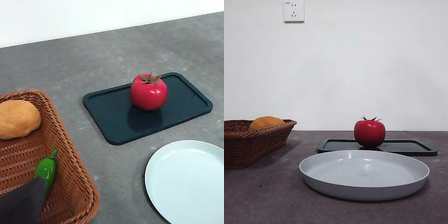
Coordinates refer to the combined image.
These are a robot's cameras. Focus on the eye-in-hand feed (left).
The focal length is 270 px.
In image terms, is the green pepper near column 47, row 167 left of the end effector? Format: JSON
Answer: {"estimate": true}
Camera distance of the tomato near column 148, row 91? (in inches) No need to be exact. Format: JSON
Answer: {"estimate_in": 22}
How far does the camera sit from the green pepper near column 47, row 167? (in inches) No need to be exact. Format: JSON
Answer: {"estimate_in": 16}
